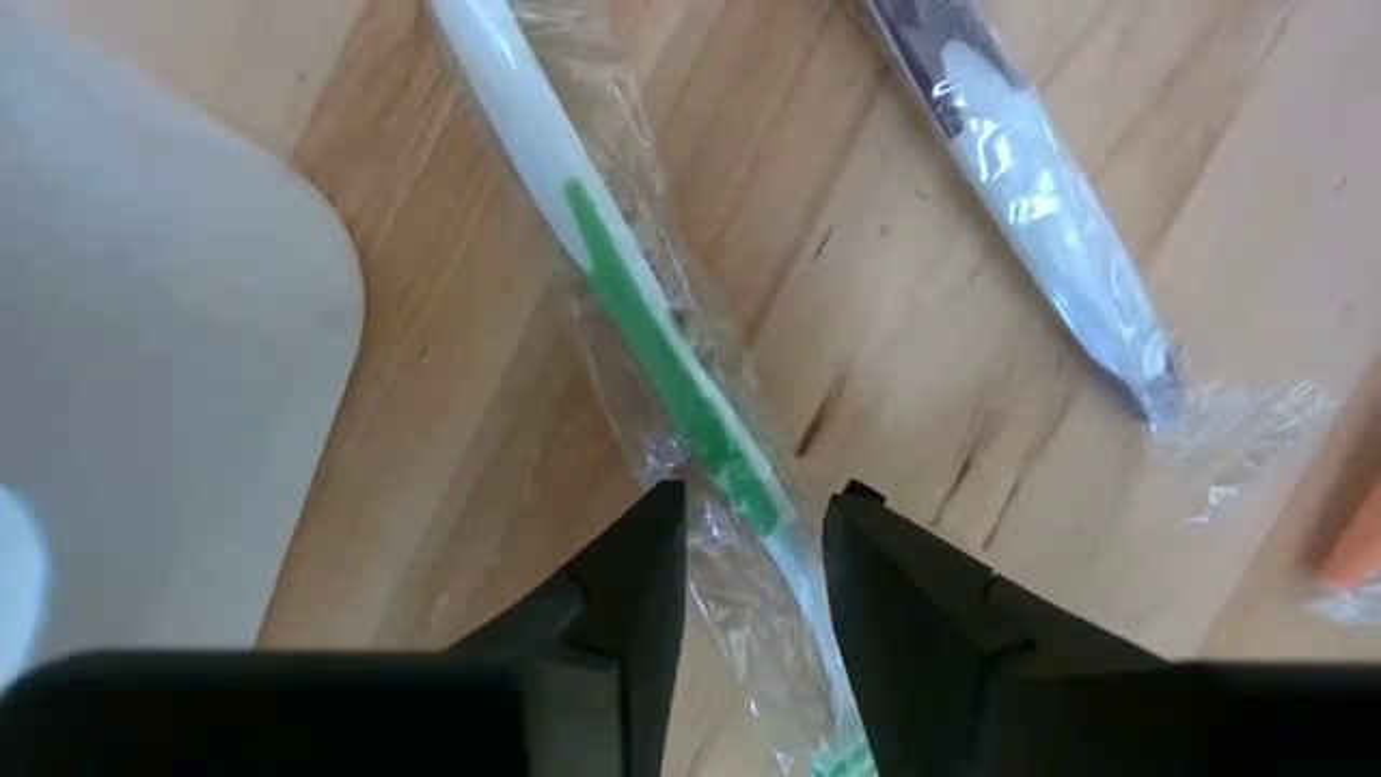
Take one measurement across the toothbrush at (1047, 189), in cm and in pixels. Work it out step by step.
True size ≈ 1.5 cm
Opposite edges: (998, 222), (1077, 170)
Apparent size = √((1077 - 998)² + (222 - 170)²) = 95 px
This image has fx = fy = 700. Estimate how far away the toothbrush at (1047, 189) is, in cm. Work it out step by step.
Distance from the camera = focal length · true size / apparent size = 700 · 1.5 / 95 = 11.1 cm
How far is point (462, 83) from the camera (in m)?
0.108
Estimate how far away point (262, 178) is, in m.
0.106
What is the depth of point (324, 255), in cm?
10.8
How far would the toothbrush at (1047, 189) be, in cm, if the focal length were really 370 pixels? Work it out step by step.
Distance from the camera = focal length · true size / apparent size = 370 · 1.5 / 95 = 5.8 cm
